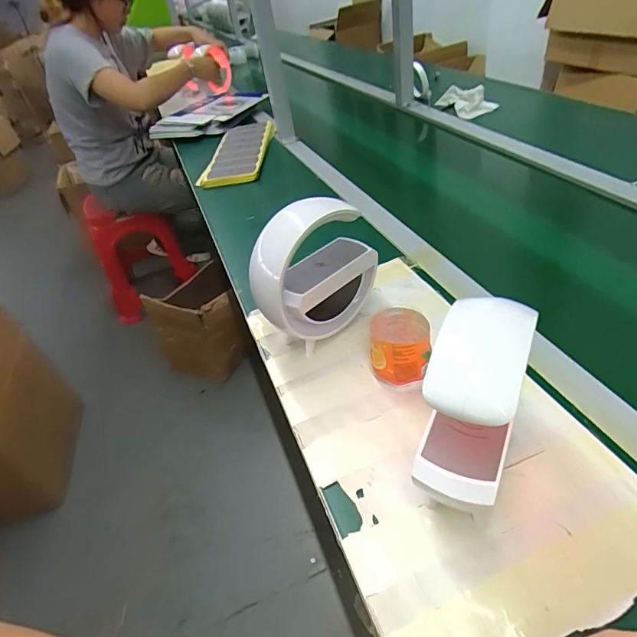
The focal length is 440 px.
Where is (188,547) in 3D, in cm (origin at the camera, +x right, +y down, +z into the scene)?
(-31.8, 56.1, 107.7)

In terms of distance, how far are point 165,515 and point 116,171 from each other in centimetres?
115.5

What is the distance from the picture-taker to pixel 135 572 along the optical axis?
103.1 cm

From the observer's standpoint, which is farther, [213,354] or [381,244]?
[213,354]

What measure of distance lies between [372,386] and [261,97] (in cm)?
113.4

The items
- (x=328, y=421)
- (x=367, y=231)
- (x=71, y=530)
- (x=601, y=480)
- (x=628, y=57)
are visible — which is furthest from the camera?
(x=628, y=57)

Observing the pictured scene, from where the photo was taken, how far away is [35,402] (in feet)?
3.948

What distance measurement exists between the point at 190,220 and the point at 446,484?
1.590 meters

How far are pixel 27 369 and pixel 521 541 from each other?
1298mm

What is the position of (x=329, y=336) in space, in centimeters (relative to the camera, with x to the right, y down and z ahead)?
(1.3, 2.1, 52.0)

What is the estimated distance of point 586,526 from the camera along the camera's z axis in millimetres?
331

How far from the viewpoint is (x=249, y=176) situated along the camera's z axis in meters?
0.918

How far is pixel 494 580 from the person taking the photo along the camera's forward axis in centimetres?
31.3

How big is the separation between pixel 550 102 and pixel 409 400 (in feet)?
4.010

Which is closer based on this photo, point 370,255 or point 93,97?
point 370,255

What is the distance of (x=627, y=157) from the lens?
138.0cm

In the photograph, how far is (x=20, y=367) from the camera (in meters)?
1.184

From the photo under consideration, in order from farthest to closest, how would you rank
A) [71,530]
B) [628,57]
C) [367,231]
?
[628,57], [71,530], [367,231]

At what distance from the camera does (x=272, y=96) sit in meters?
1.271

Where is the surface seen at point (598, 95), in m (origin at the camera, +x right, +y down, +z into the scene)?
(1.007, -0.803, 1.583)

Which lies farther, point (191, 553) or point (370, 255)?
point (191, 553)

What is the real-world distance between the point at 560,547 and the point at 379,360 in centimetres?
21.0

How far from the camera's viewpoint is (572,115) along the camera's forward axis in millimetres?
1309
